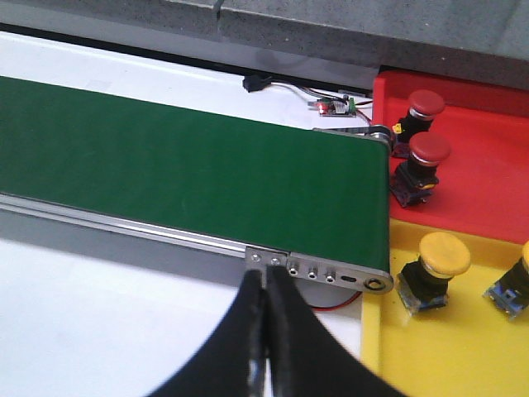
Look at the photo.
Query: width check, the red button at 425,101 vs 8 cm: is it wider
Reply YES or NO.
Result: NO
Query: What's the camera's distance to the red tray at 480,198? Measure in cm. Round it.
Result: 44 cm
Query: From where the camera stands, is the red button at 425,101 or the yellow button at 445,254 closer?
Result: The yellow button
